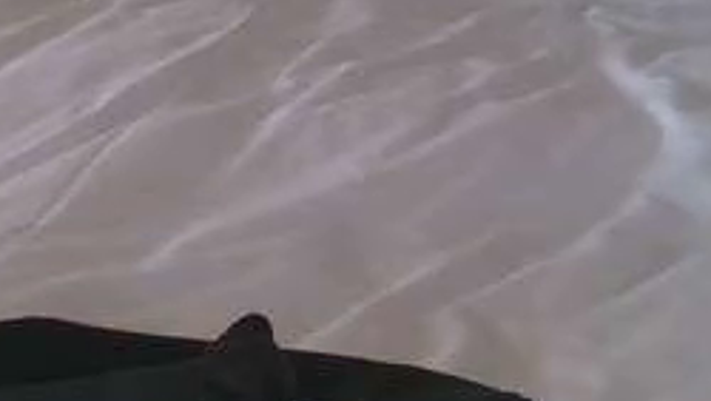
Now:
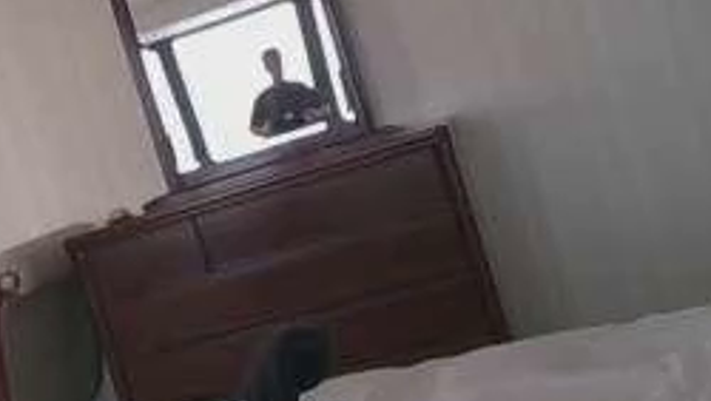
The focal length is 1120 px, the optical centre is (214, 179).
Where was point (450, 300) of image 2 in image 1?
out of view
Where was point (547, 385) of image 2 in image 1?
out of view
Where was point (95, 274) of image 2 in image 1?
out of view
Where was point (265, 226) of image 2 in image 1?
out of view
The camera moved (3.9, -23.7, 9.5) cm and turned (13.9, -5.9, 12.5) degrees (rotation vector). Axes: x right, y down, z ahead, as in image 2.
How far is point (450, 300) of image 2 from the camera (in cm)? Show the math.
Same point in image 1: out of view, so can't triangulate
Depth ≈ 305.8 cm
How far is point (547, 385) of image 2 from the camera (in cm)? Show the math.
Same point in image 1: out of view, so can't triangulate
Depth ≈ 137.4 cm
